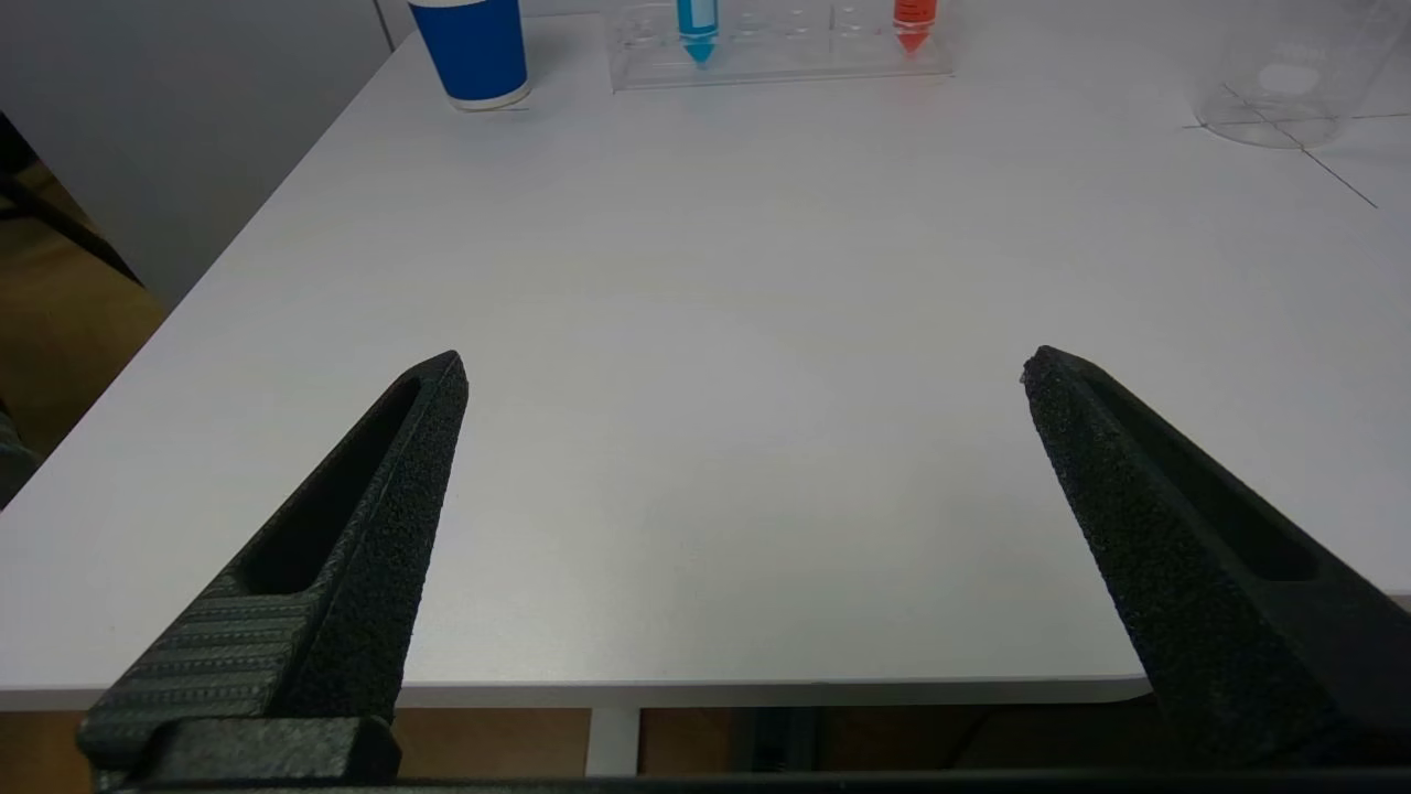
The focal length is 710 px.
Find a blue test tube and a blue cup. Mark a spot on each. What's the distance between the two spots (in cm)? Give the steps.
Blue test tube: at (698, 40), depth ≈ 50.9 cm
Blue cup: at (463, 56), depth ≈ 47.4 cm
Gap in the image plane ≈ 16.0 cm
Depth gap = 50.9 - 47.4 = 3.5 cm
Straight-line distance = √(gap in the image plane² + depth gap²) = √(16.0² + 3.5²) = 16.4 cm
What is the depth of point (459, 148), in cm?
47.2
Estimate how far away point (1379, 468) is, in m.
0.254
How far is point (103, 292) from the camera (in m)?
1.768
